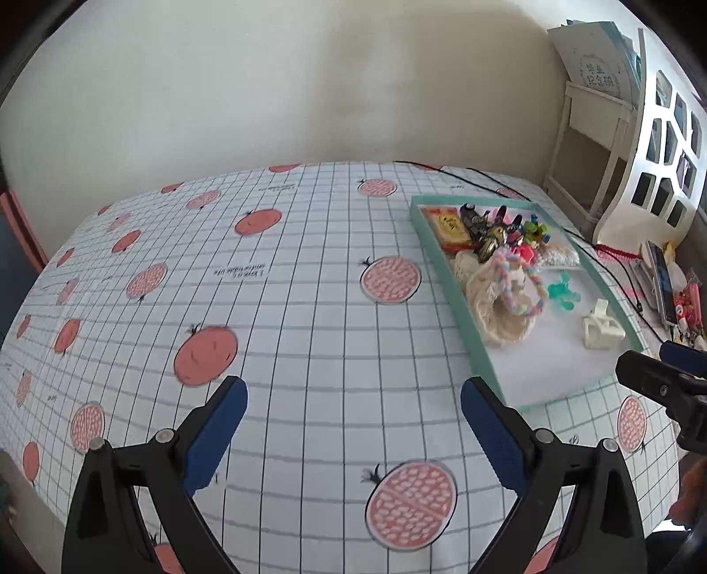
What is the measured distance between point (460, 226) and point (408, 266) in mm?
85

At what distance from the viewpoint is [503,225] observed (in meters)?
0.263

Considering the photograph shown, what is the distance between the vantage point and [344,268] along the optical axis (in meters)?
0.292

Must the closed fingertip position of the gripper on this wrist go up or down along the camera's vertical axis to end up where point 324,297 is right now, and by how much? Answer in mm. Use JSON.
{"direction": "up", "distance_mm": 41}

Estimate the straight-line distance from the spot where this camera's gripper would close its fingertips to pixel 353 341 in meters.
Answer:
0.102

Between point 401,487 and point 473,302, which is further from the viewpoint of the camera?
point 473,302

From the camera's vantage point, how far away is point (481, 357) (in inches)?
7.58

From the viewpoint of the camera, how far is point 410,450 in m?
0.171

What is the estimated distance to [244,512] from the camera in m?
0.138

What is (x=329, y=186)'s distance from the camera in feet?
1.398

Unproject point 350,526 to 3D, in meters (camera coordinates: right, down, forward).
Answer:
(-0.001, 0.148, 0.135)

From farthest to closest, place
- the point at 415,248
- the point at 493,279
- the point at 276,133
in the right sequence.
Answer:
the point at 276,133
the point at 415,248
the point at 493,279

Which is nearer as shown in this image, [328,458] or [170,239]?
[328,458]

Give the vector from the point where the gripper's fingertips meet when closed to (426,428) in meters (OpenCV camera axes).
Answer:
(0.055, 0.057, 0.051)

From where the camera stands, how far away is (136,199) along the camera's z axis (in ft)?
1.627

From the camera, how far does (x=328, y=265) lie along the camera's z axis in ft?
0.970

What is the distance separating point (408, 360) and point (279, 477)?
13.8cm

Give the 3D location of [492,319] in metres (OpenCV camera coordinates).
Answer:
(0.127, 0.015, 0.223)

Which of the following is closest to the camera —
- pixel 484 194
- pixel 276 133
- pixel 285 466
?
pixel 285 466

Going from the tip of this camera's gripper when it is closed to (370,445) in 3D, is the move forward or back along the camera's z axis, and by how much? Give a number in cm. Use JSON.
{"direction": "forward", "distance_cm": 4.4}

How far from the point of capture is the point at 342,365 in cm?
21.8

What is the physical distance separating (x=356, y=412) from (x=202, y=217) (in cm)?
38.7

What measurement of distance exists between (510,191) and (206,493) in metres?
0.620

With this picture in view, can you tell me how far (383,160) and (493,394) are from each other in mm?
596

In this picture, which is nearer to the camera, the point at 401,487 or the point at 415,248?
the point at 401,487

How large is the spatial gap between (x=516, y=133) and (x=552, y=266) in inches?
16.87

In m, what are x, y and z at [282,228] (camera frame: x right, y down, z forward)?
(-0.094, -0.101, 0.347)
